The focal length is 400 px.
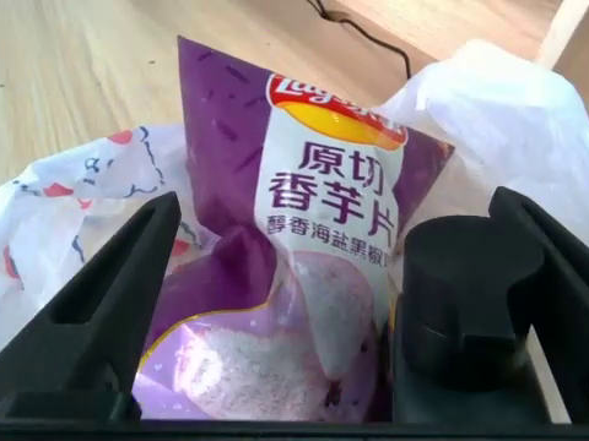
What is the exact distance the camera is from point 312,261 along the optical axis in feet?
0.413

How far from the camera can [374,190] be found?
148 millimetres

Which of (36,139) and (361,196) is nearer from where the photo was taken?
(361,196)

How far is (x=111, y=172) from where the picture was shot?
0.602 feet

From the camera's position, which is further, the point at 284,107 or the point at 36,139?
the point at 36,139

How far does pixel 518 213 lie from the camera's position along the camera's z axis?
0.103 m

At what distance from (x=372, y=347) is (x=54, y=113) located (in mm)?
361

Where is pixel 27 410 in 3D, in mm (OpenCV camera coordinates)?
(-40, 29, 61)

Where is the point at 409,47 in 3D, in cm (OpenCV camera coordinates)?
(14.9, -22.6, 51.4)

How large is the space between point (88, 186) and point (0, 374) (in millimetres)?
126

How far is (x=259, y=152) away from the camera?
0.496ft

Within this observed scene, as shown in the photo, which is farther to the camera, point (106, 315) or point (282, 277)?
point (282, 277)

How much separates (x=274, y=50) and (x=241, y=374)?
1.630ft

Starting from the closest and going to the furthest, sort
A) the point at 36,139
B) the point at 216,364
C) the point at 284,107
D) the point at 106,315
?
the point at 106,315, the point at 216,364, the point at 284,107, the point at 36,139

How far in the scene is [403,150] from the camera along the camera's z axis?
167 millimetres

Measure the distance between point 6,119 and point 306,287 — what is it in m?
0.355

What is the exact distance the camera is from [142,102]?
1.307ft

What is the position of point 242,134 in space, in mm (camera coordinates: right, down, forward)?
(-21, -34, 159)

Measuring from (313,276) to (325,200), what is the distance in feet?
0.092

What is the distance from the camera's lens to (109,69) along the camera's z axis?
0.435m

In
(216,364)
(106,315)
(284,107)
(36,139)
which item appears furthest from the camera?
(36,139)

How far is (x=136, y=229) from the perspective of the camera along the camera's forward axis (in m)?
0.102

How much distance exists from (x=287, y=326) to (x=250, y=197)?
1.83 inches
